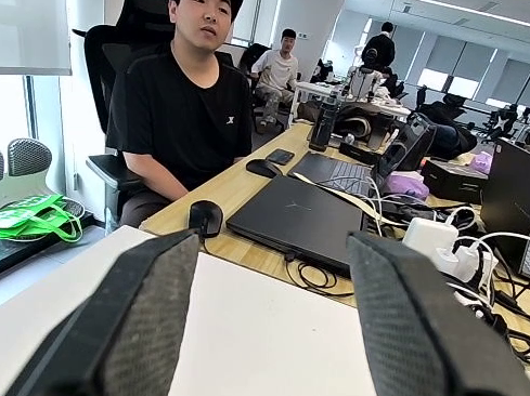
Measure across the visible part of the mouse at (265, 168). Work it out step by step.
Real span ≈ 11.1 cm
Edges: (247, 162), (282, 174)
Span in the image = √((282 − 247)² + (174 − 162)²) = 37 px
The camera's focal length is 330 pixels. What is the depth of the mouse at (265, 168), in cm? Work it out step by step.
Distance = focal length × real span / span in the image = 330 × 11.1 / 37 = 99.0 cm
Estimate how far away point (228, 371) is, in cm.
34.1
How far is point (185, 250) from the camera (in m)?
0.089
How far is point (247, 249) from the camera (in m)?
0.568
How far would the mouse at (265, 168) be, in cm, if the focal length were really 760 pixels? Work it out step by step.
Distance = focal length × real span / span in the image = 760 × 11.1 / 37 = 228.0 cm
